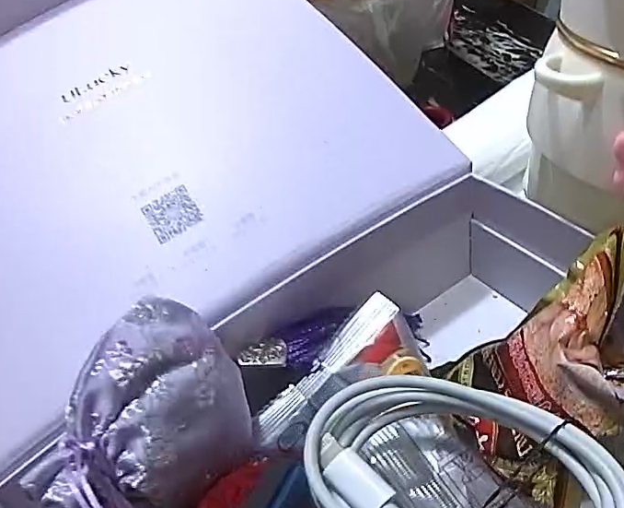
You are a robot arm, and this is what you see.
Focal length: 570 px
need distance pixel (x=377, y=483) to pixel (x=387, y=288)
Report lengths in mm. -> That's roughly 122 millimeters.
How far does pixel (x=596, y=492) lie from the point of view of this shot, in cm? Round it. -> The camera is 10 centimeters from pixel (x=596, y=492).
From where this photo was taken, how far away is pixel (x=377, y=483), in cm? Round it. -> Approximately 11 centimeters.
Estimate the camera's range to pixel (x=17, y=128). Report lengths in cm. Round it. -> Somewhere near 23 centimeters.
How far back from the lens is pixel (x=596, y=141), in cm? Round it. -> About 16 centimeters from the camera.
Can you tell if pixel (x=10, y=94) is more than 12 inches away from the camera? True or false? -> False.
